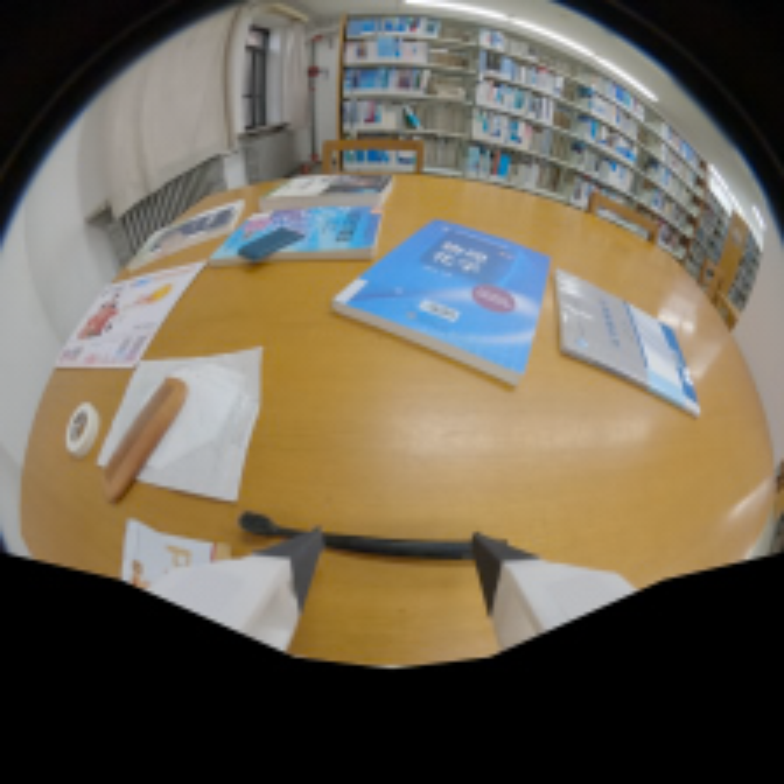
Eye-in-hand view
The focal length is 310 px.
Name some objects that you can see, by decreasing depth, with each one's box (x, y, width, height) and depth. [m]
1. wooden chair: [322, 136, 102, 39], 0.833 m
2. blue textbook: [210, 206, 172, 60], 0.409 m
3. blue textbook: [332, 220, 218, 165], 0.324 m
4. light blue book: [556, 270, 144, 146], 0.314 m
5. white paper sheet: [98, 346, 164, 154], 0.210 m

